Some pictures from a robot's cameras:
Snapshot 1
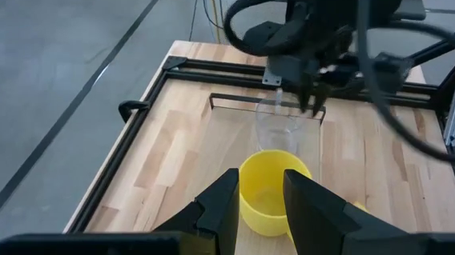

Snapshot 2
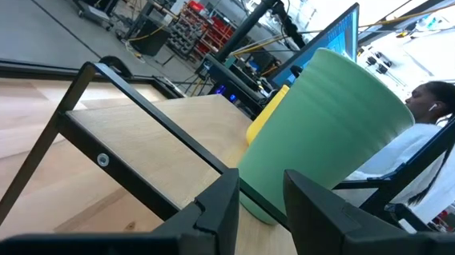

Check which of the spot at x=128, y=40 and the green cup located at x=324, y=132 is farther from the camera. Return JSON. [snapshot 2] {"result": "spot at x=128, y=40"}
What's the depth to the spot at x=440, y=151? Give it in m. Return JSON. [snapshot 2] {"result_m": 0.632}
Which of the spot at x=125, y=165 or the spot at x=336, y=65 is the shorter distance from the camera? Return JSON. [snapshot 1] {"result": "spot at x=336, y=65"}
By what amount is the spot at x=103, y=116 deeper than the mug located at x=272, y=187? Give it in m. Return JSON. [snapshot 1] {"result_m": 1.563}
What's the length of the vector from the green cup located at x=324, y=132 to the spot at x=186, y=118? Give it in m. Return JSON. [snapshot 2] {"result_m": 0.186}
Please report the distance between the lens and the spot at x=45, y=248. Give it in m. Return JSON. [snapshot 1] {"result_m": 0.036}
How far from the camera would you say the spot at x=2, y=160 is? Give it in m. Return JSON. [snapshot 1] {"result_m": 1.753}
